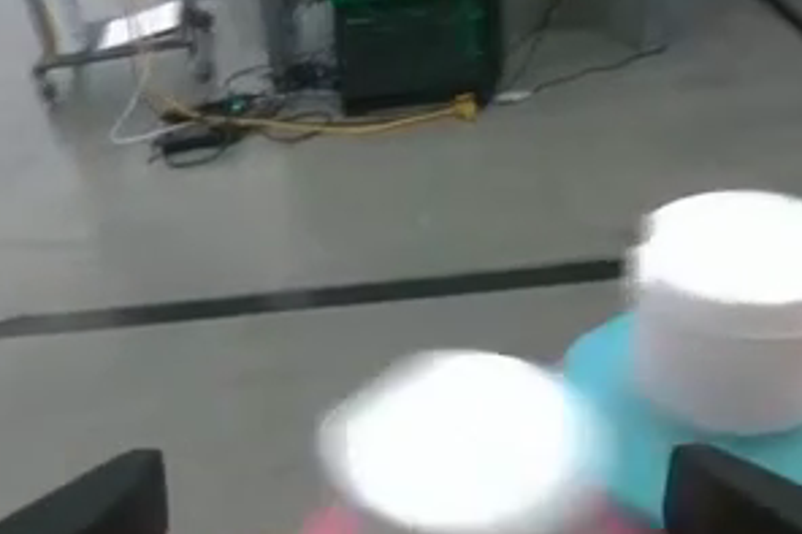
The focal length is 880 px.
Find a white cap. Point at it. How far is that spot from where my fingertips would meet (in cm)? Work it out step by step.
Where the fingertips would meet: pixel (433, 484), depth ≈ 11.0 cm
White cap: pixel (746, 258), depth ≈ 11.2 cm
Ahead = object depth - fingertip depth = 11.2 - 11.0 = 0.2 cm
Right of the fingertips ≈ 4.0 cm
Down from the fingertips ≈ -2.8 cm
Distance = √(ahead² + right² + down²) = √(0.2² + 4.0² + (-2.8)²) = 4.9 cm
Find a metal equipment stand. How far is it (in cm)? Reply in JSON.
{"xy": [120, 36], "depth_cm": 303.0}
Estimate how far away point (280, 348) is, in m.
1.79
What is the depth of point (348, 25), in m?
2.50
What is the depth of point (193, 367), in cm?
178.1
